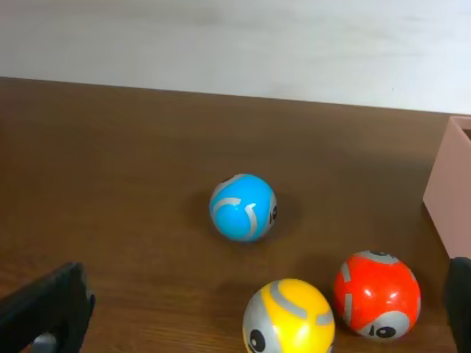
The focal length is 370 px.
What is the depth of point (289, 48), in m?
0.598
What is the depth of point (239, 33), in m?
0.596
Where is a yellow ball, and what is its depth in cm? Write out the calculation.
Position in the image: (288, 326)
Edges: (245, 315), (332, 315)
Span in the image = 332 - 245 = 87 px
Real span ≈ 5.5 cm
Depth = focal length * real span / span in the image = 370 * 5.5 / 87 = 23.4 cm
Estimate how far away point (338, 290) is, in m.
0.266
